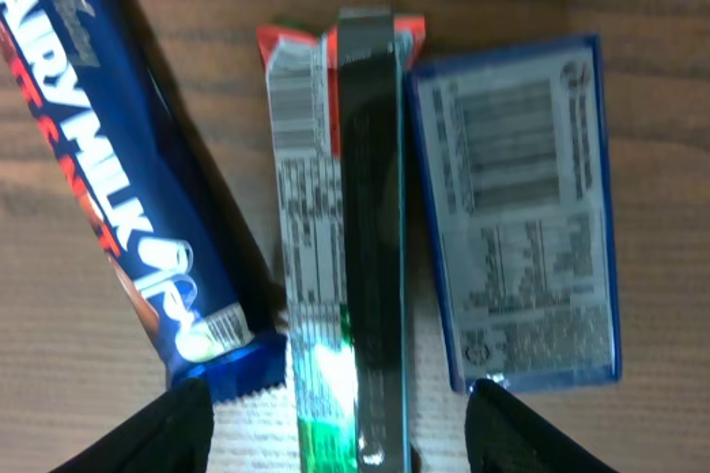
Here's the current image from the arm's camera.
If the arm adds an item to the left end of the row formed by the larger dark blue wrapper at (101,109) and the blue packet at (505,102), which one does it go next to, the blue packet at (505,102) or the larger dark blue wrapper at (101,109)?

The larger dark blue wrapper

Looking through the wrist camera, on which side of the gripper would you not find the larger dark blue wrapper at (101,109): left or right?

Right

If the robot grabbed at the view's centre and missed the blue packet at (505,102), on which side of the blue packet at (505,102) did that attempt land, left or right?

Left

